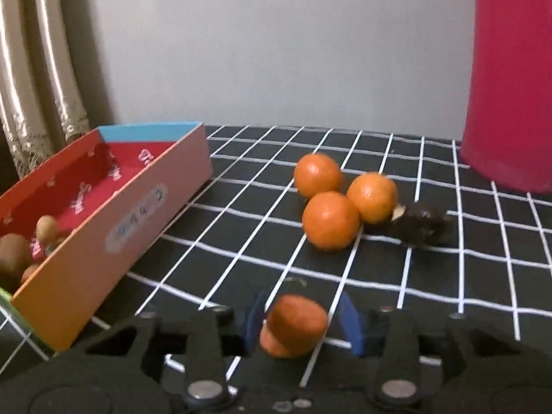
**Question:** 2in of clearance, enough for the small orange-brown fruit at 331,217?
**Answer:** yep

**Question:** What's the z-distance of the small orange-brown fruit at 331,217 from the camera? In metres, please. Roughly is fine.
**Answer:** The camera is 0.22m from the small orange-brown fruit at 331,217.

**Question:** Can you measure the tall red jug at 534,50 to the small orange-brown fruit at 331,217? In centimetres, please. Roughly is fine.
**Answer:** It comes to 24cm.

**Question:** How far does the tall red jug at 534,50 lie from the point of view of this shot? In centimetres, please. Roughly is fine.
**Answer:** Roughly 21cm.

